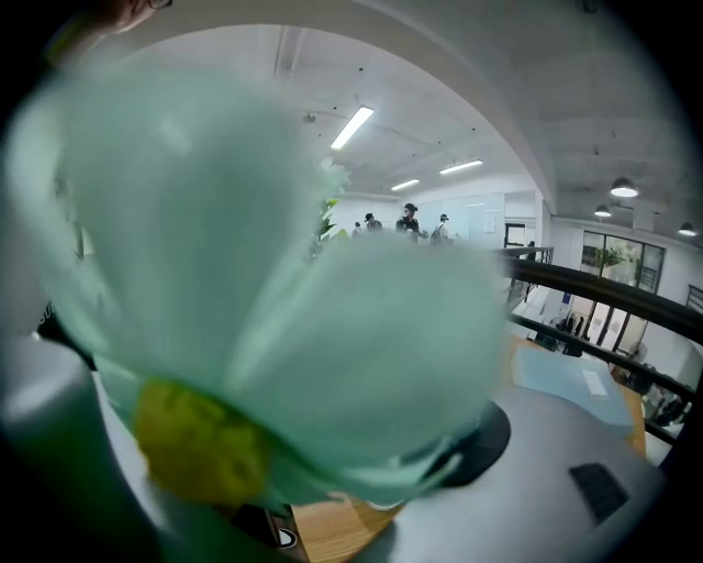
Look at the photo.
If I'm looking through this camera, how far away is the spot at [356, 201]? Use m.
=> approximately 5.58 m
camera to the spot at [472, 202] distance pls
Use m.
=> approximately 3.85 m
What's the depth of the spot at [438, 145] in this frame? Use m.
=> approximately 3.28 m
